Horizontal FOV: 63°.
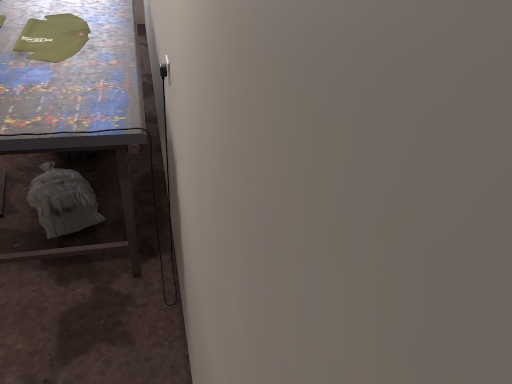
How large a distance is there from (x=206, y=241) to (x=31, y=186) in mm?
2010

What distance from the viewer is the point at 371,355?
21.1cm

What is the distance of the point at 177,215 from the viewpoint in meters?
1.75

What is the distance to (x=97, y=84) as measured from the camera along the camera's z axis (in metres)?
1.81

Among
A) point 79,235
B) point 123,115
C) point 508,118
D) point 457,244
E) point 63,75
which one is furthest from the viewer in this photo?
point 79,235

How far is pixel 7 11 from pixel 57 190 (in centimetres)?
110.4

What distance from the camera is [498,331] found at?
0.13m

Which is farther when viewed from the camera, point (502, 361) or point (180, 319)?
point (180, 319)

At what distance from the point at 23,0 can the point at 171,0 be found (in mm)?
2016

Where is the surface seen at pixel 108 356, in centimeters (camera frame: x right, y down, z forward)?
(-61.7, 68.8, 173.7)

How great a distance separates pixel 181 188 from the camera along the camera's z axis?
1402 millimetres

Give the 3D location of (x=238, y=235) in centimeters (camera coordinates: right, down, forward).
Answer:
(-2.2, 5.4, 52.0)

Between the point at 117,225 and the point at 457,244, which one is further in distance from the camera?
the point at 117,225

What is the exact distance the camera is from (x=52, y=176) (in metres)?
2.46

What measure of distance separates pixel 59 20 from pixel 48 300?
156.6cm

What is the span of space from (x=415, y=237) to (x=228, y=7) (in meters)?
0.39

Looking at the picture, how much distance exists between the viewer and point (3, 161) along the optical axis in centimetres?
270.0

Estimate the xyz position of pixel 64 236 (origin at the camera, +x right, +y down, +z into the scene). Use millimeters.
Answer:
(-1033, 240, 2239)

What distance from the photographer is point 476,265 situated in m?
0.14

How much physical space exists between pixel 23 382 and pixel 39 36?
165.9 cm

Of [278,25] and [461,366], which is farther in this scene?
[278,25]

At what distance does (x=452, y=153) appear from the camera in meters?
0.14

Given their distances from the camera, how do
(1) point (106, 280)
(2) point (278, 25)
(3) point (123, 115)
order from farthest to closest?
(1) point (106, 280), (3) point (123, 115), (2) point (278, 25)
